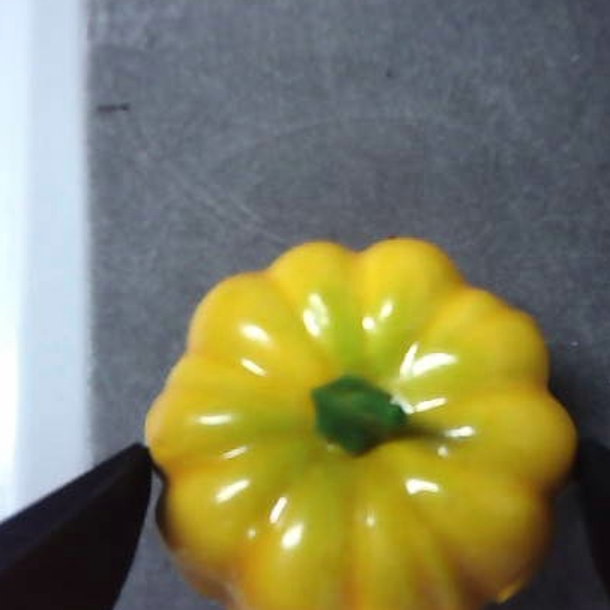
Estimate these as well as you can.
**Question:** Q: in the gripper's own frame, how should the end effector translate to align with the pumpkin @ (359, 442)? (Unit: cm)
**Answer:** left: 0.2 centimeters / up: 1.6 centimeters

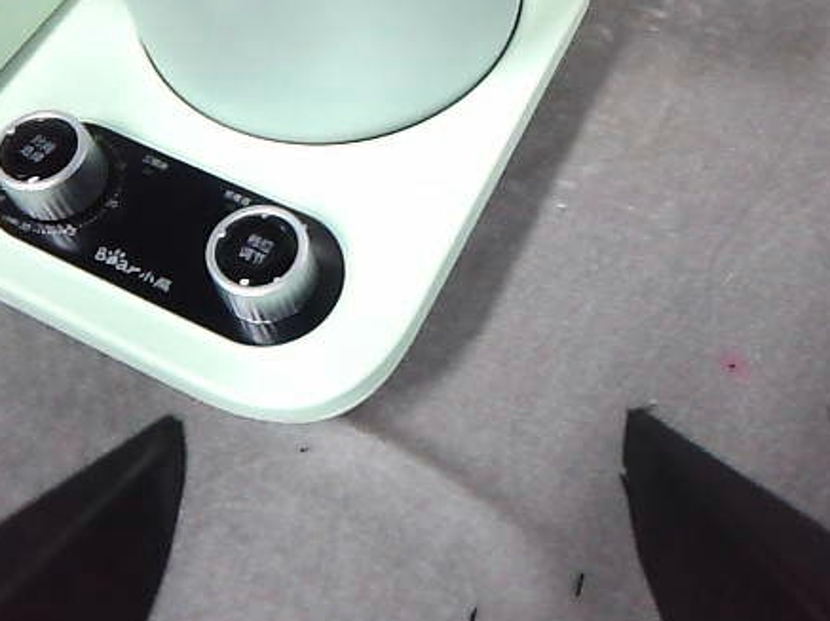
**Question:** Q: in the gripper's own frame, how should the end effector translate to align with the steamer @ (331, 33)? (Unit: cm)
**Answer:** left: 2.2 centimeters / up: 3.6 centimeters

